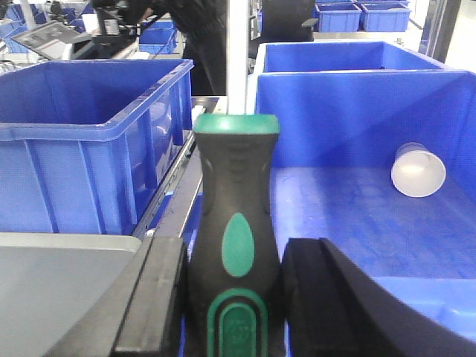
Q1. What's the grasp width for the pale plastic cup at x=419, y=169, in inches?
A1. 3.1 inches.

